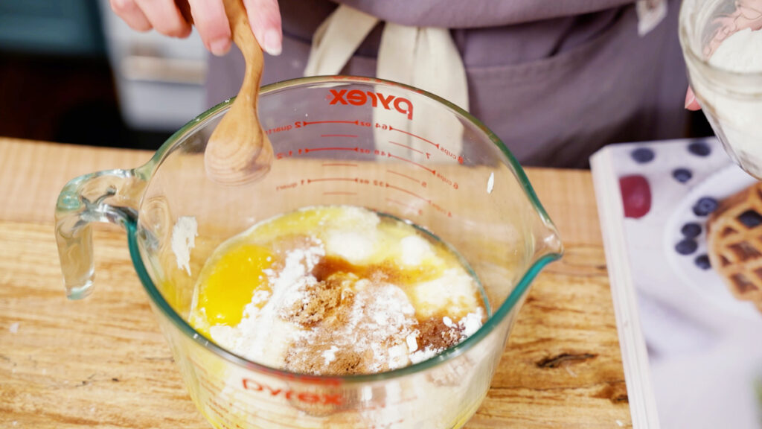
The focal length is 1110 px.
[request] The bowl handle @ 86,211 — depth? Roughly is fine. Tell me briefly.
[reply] The bowl handle @ 86,211 lies at roughly 0.56m from the camera.
